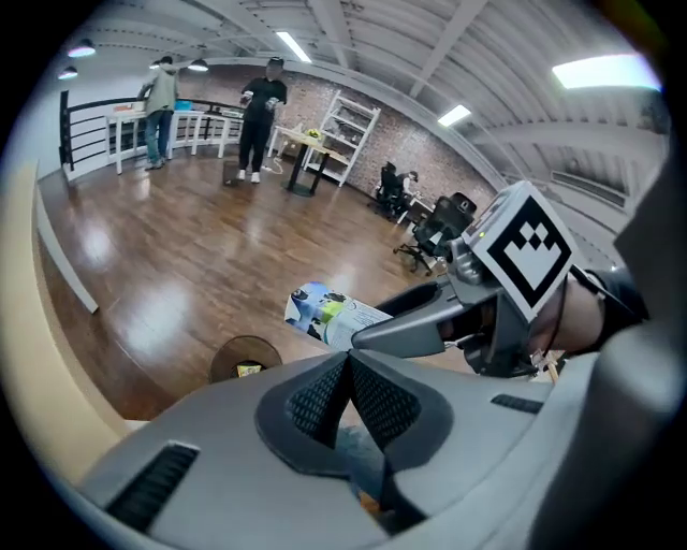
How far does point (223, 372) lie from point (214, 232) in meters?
0.99

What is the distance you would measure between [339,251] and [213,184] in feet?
5.58

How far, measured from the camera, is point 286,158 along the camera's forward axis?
11.507ft

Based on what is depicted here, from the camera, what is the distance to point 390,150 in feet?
11.28

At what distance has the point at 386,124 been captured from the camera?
10.099 ft

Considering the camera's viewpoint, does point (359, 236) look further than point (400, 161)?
No

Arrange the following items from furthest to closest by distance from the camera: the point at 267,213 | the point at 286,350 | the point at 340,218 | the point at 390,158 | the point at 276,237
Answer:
the point at 390,158, the point at 340,218, the point at 267,213, the point at 276,237, the point at 286,350

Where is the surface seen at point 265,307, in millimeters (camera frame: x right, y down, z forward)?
(-444, 212, 843)

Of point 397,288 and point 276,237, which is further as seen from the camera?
point 397,288

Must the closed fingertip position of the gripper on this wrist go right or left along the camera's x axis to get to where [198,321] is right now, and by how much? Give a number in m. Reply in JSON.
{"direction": "left", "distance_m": 0.717}

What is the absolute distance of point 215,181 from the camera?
151.0 cm

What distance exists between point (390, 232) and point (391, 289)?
5.211ft

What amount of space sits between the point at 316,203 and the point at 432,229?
1.61m

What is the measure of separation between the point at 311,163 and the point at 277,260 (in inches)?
136.72

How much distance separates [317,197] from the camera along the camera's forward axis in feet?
8.03

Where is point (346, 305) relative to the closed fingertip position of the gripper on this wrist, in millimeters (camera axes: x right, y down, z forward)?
(-7, -18, 50)

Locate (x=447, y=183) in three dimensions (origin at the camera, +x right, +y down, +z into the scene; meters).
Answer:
(2.743, -2.336, 3.637)

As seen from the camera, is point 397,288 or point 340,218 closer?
point 397,288

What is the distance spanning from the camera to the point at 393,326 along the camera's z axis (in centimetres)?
11.4

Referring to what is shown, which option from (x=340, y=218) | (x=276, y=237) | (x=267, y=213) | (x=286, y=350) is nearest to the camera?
(x=286, y=350)

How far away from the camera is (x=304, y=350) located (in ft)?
2.54

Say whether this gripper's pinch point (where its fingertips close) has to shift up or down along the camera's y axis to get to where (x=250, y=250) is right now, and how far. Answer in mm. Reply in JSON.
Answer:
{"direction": "up", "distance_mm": 192}

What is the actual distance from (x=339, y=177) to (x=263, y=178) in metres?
2.03

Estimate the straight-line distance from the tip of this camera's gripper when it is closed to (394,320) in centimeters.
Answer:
3.4

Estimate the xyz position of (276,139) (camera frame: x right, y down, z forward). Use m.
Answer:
(-1.824, -3.484, 3.430)

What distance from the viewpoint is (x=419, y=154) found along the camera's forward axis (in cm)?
337.2

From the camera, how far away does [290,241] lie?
136.4 centimetres
